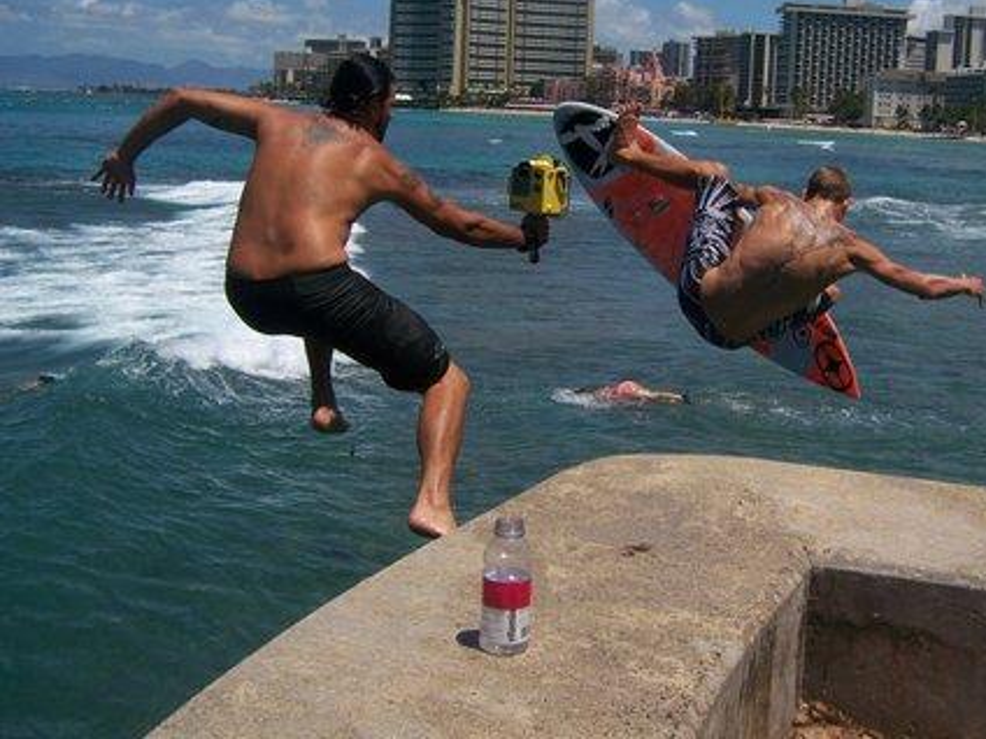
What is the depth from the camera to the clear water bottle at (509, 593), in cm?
362.9
